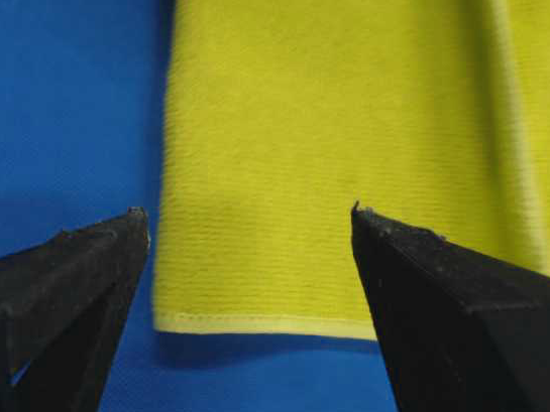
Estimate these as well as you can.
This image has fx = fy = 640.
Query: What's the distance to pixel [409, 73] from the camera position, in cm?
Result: 22.2 cm
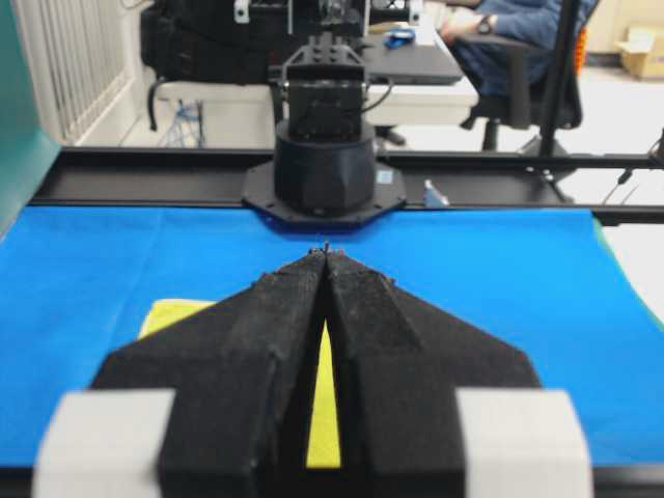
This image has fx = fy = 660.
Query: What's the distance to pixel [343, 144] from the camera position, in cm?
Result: 77.0 cm
